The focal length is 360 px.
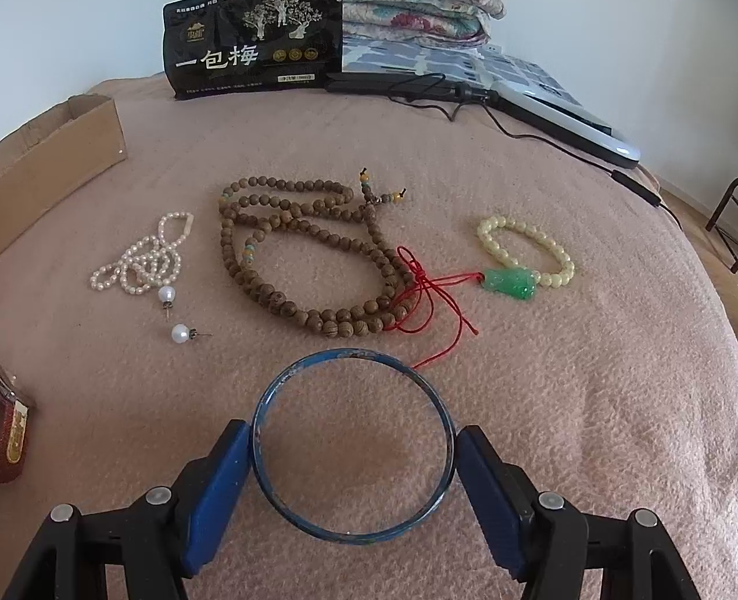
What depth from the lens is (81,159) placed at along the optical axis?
219 millimetres

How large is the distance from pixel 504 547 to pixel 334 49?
1.608 feet

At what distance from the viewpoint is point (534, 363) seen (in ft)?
0.51

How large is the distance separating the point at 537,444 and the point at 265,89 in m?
0.48

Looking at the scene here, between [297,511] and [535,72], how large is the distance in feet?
4.43

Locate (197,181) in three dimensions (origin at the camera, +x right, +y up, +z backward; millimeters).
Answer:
(-124, 90, -233)

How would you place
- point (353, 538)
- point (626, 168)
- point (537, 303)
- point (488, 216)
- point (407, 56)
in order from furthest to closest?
point (407, 56)
point (626, 168)
point (488, 216)
point (537, 303)
point (353, 538)

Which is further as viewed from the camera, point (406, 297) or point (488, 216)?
point (488, 216)

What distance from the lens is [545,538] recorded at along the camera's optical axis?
2.32 inches

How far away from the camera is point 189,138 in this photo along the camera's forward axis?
29.0 cm

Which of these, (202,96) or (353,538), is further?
(202,96)

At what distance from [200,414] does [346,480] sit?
0.203 feet

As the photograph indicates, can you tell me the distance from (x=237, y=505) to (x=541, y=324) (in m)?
0.16

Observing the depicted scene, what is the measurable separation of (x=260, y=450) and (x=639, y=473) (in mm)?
171

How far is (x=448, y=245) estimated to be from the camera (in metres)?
0.20

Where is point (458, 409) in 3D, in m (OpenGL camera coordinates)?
(0.037, -0.043, -0.137)

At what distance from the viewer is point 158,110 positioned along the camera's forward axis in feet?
1.19

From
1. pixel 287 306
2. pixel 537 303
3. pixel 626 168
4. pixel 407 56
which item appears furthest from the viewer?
pixel 407 56

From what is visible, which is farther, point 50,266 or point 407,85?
point 407,85

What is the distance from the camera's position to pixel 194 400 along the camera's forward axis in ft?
0.42

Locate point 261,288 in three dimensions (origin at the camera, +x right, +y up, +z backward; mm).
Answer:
(-47, 6, -154)

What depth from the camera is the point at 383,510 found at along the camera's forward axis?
0.356ft

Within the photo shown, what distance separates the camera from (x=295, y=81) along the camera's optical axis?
39.7cm
